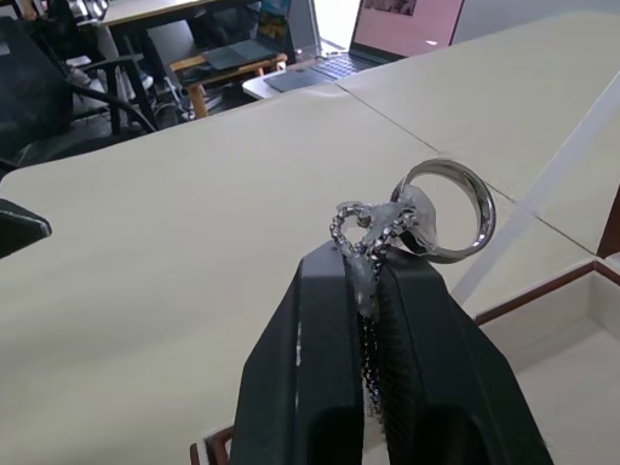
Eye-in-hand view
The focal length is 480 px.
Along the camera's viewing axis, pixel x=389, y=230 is 0.090 m out.
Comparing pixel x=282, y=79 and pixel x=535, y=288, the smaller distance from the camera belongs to pixel x=535, y=288.
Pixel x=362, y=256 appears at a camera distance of 0.088 m.
